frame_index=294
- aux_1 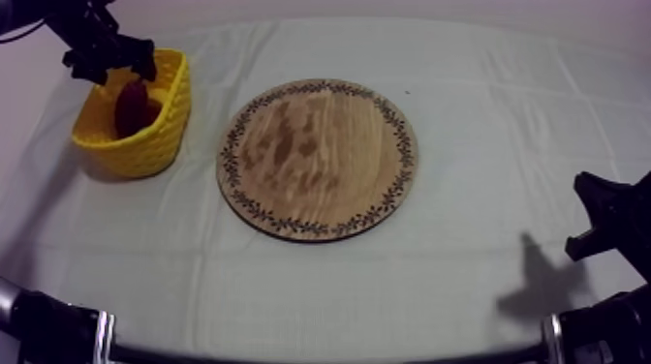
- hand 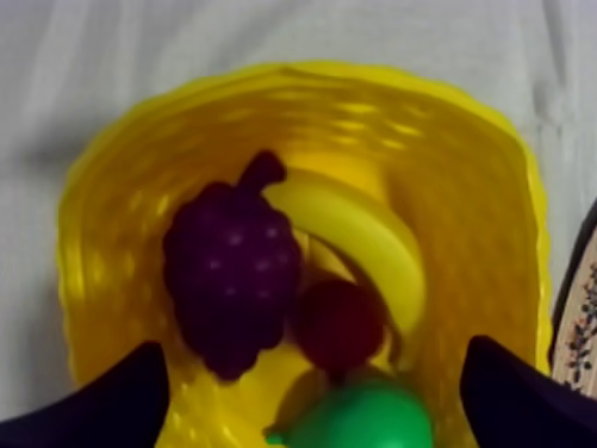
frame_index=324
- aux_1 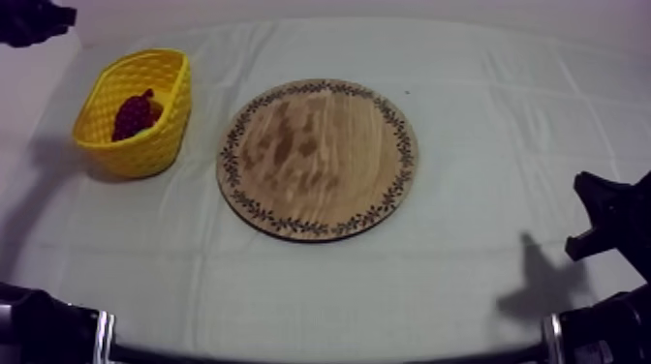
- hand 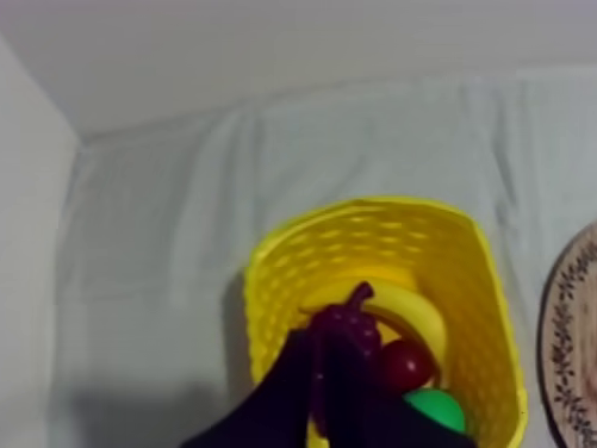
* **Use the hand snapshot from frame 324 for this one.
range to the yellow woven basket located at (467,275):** 36 cm.
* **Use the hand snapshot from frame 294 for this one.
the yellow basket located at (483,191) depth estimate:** 19 cm.
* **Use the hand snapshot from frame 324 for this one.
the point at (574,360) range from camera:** 37 cm.
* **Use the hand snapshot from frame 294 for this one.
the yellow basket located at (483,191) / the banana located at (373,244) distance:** 7 cm.
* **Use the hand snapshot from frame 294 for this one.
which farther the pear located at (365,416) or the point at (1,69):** The point at (1,69).
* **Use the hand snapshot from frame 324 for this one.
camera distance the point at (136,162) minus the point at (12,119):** 12 cm.
